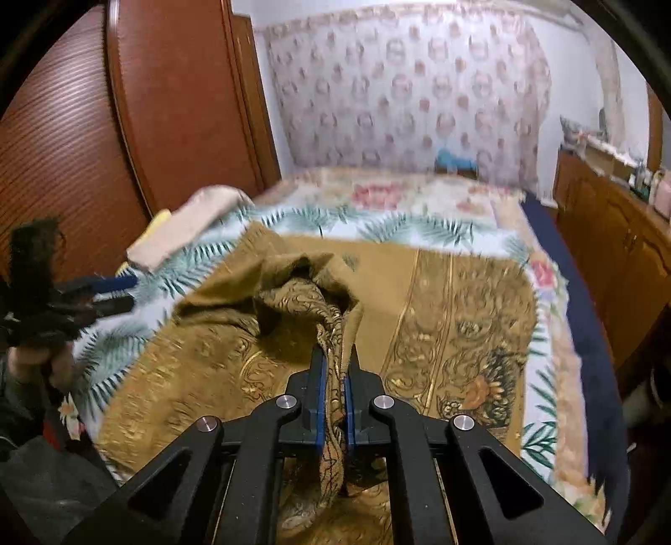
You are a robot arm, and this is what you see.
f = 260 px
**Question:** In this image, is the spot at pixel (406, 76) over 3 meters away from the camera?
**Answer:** no

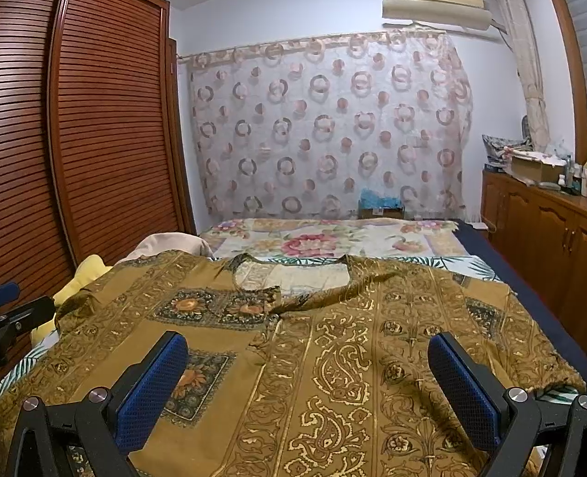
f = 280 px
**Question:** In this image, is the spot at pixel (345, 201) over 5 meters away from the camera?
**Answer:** no

